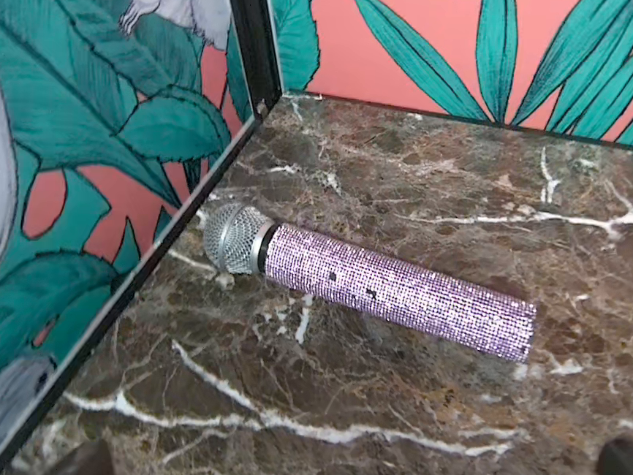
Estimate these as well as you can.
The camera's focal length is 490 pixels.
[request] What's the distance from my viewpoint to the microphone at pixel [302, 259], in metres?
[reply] 0.340 metres or so.
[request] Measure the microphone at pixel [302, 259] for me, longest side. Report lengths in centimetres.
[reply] Roughly 23.2 centimetres at its longest.
